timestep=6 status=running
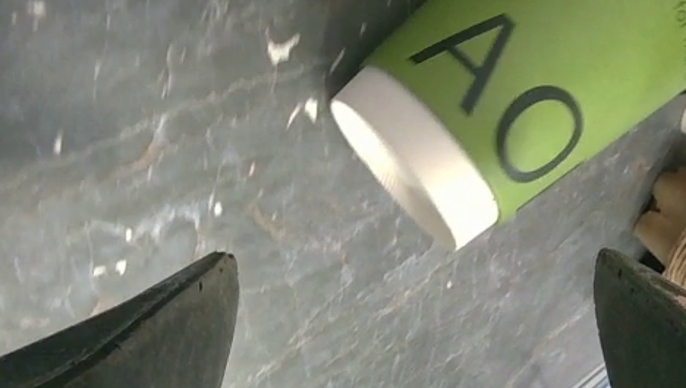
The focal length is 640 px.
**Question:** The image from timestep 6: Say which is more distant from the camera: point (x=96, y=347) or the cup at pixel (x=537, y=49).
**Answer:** The cup at pixel (x=537, y=49).

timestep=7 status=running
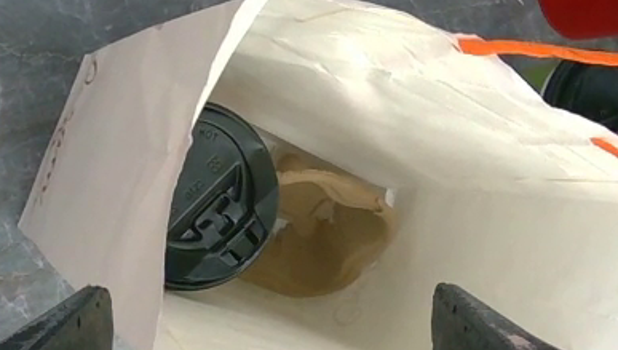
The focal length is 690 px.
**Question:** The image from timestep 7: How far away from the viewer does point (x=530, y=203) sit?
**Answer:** 32.8 centimeters.

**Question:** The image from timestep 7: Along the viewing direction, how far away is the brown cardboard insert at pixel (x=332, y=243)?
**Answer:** 45.4 centimeters.

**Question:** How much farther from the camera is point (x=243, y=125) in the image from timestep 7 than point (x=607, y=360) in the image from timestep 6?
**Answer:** 19.8 centimeters.

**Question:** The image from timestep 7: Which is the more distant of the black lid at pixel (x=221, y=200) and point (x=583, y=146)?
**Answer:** The black lid at pixel (x=221, y=200).

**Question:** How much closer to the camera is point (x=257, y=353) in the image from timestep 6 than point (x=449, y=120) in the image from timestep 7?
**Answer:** 4.5 centimeters.

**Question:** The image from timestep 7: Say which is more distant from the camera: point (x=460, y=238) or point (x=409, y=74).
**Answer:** Point (x=460, y=238).

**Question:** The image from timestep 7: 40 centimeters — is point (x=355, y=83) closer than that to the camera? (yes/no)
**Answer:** Yes.

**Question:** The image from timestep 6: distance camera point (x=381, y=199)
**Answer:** 25.4 centimeters.

